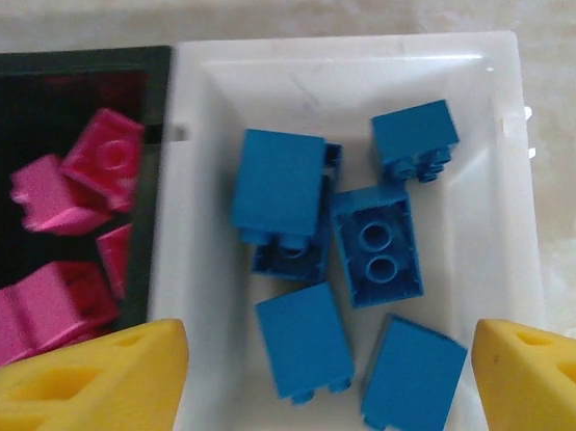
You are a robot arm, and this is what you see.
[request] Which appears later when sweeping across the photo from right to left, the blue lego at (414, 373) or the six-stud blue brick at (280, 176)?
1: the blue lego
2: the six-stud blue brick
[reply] 2
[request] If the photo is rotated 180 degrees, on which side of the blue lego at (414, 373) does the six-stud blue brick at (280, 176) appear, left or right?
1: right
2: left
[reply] 1
